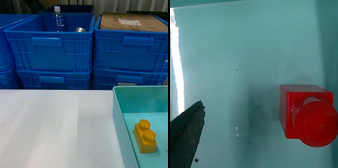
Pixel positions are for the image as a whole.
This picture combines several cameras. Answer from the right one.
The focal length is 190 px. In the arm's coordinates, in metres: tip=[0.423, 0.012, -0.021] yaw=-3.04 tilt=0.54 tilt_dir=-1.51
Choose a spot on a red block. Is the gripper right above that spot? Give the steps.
Red block: at (308, 111)
Where the gripper would land: (274, 95)
Offset right in the image: about 0.014 m
Offset up in the image: about 0.000 m
Image right, in the arm's axes = (cos(yaw), sin(yaw)) = (cos(-3.04), sin(-3.04)) = (-0.995, -0.101)
Image up, in the arm's axes = (-sin(yaw), cos(yaw)) = (0.101, -0.995)
Move = offset right * image right + offset up * image up = 0.014 * (-0.995, -0.101) + 0.000 * (0.101, -0.995) = (-0.014, -0.001) m
Goal = tip + move = (0.423, 0.012) + (-0.014, -0.001) = (0.409, 0.011) m
Length of the move = sqrt((-0.014)^2 + (-0.001)^2) = 0.014 m
Lined up (within 0.02 m)? 0.014 < 0.02, so yes
